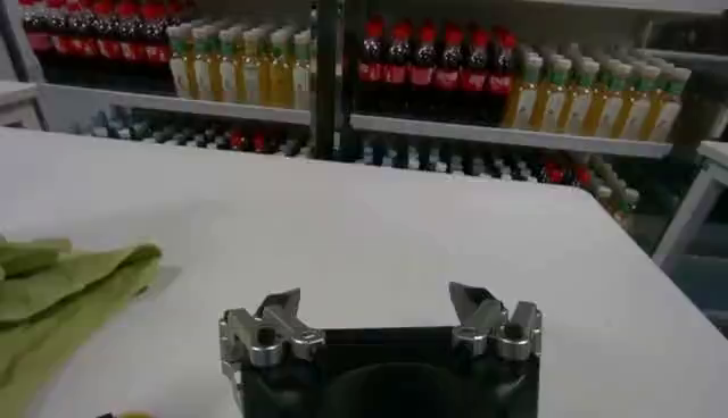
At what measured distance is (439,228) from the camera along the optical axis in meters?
0.459

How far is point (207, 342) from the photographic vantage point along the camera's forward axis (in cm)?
29.0

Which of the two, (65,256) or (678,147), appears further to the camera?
(678,147)

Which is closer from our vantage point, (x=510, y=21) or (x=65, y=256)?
(x=65, y=256)

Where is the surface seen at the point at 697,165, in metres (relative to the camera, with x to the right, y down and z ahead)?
(0.827, -0.129, 0.935)

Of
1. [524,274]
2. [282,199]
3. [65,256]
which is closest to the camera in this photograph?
[65,256]

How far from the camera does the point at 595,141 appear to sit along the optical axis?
1.011 meters

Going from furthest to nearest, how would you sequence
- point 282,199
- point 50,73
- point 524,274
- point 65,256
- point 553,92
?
point 50,73 → point 553,92 → point 282,199 → point 524,274 → point 65,256

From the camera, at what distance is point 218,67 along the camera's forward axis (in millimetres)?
1074

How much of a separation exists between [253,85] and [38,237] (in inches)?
31.30

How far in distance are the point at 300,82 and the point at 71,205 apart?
73.2 cm

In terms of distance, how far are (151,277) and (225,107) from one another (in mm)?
855

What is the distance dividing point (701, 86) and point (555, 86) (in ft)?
1.133

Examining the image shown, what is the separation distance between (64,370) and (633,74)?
4.054ft

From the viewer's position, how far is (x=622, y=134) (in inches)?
40.32

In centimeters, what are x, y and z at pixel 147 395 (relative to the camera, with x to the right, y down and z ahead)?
(-14.8, 12.0, 24.9)

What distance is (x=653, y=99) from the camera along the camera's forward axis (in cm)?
97.5

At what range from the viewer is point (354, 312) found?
0.330 metres

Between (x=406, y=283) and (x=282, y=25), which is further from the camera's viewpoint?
(x=282, y=25)

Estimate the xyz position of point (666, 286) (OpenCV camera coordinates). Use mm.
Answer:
(314, 74, 394)

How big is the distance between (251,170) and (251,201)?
9.4cm

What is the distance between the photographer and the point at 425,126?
1.047 m

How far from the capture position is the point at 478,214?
497 millimetres
